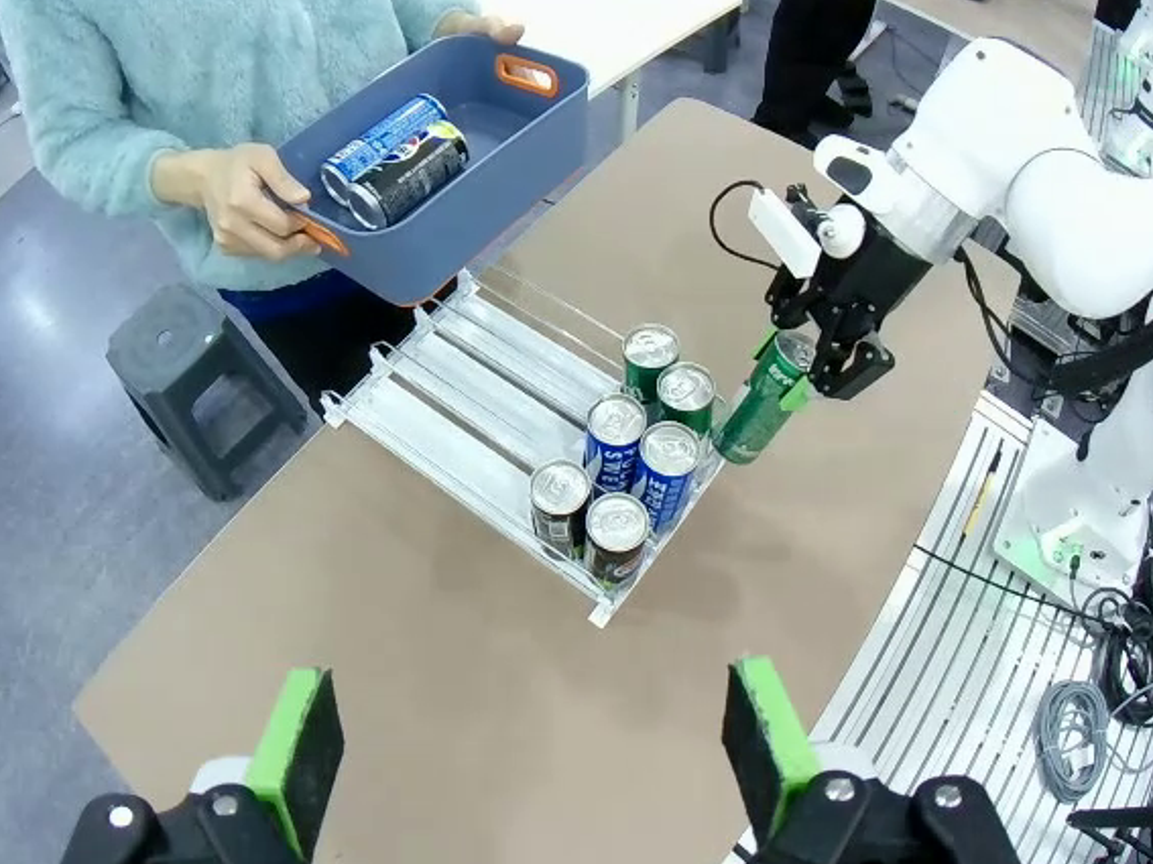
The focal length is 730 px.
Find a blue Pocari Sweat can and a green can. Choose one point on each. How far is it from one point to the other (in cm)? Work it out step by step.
Blue Pocari Sweat can: at (668, 448), depth ≈ 60.1 cm
Green can: at (759, 413), depth ≈ 60.9 cm
Offset in the image plane ≈ 8.8 cm
Depth offset = 60.9 - 60.1 = 0.8 cm
Total distance = √(offset in the image plane² + depth offset²) = √(8.8² + 0.8²) = 8.8 cm
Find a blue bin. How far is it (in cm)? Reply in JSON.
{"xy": [515, 98], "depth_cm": 74.4}
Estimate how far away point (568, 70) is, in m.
0.675
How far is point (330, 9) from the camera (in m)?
0.652
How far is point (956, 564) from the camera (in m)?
0.820
